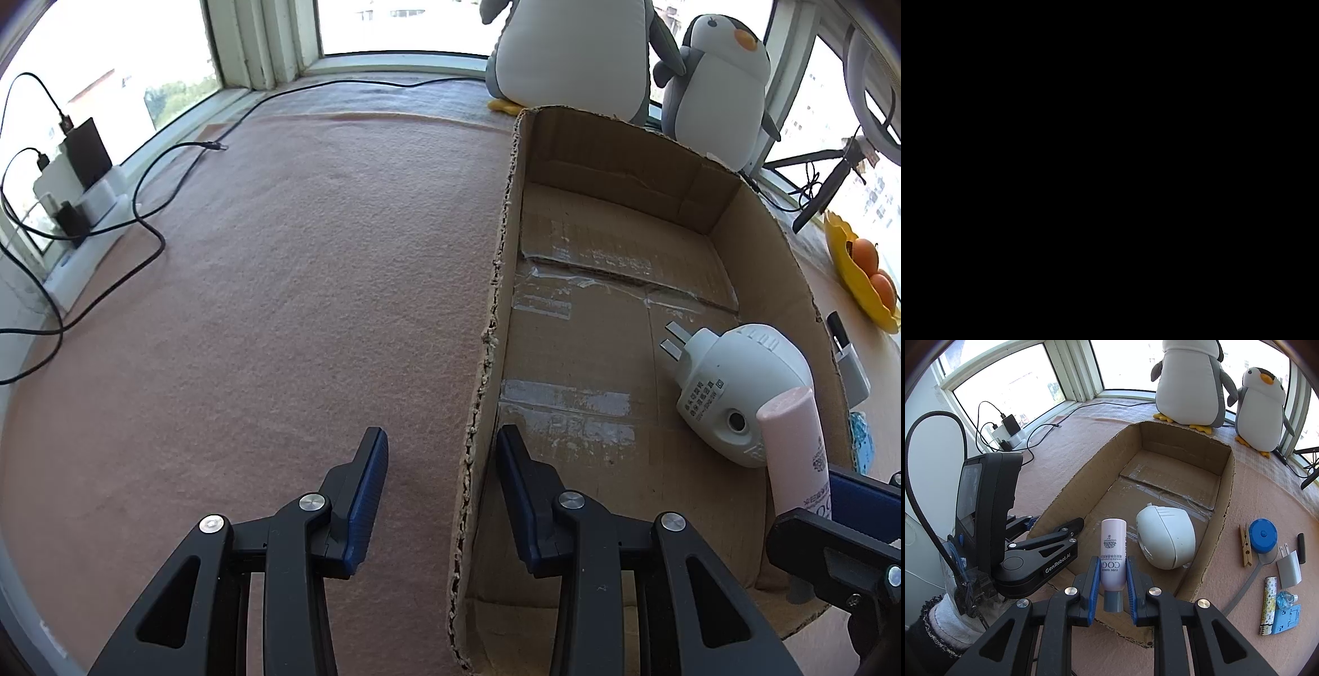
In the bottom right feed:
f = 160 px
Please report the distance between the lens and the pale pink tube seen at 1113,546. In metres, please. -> Approximately 0.114 metres
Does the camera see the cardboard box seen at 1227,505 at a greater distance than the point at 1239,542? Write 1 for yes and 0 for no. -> 0
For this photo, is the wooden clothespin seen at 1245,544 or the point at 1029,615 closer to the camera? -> The point at 1029,615
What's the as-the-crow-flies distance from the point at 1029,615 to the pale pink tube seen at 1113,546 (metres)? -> Approximately 0.073 metres
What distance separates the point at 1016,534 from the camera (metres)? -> Approximately 0.175 metres
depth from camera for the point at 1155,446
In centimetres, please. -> Approximately 25.5 centimetres
